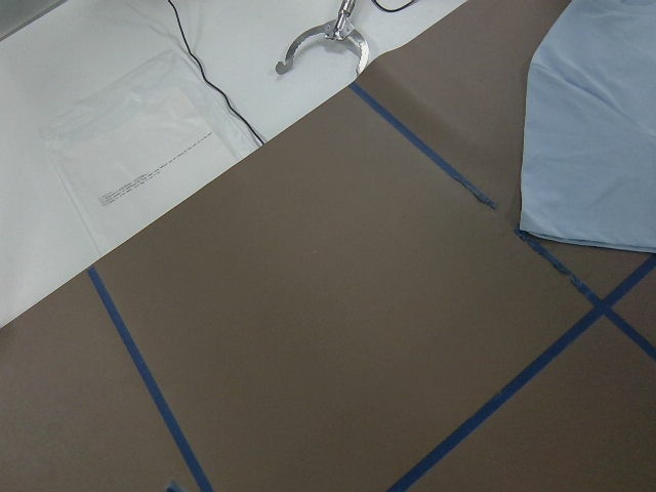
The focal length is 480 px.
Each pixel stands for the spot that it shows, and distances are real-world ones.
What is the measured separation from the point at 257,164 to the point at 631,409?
471 millimetres

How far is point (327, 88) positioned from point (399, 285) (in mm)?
413

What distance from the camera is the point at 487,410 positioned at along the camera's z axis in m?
0.439

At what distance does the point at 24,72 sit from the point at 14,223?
0.341 m

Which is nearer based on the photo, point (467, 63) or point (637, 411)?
point (637, 411)

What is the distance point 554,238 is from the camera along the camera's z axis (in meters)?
0.499

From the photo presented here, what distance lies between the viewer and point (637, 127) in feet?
1.772

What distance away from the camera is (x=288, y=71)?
2.644 feet

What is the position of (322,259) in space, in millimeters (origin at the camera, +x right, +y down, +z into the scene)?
(-7, 12, 530)

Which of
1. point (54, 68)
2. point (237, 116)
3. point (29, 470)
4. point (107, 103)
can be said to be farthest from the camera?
point (54, 68)

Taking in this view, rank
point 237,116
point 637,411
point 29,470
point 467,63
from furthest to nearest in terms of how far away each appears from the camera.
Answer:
point 237,116
point 467,63
point 29,470
point 637,411

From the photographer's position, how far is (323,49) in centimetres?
81.5

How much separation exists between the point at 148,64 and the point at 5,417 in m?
0.628

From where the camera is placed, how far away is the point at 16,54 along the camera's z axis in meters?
0.933

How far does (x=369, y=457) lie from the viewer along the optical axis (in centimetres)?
43.8

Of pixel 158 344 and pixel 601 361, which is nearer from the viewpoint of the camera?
pixel 601 361

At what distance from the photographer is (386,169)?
1.864 ft

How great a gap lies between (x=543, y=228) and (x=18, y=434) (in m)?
0.592

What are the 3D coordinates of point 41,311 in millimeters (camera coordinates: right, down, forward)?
(-334, 73, 554)

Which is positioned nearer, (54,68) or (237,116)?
(237,116)

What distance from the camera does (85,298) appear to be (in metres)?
0.552

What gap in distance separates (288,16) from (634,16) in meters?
0.546

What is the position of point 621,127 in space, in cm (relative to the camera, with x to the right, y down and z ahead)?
(33.5, -13.9, 54.3)
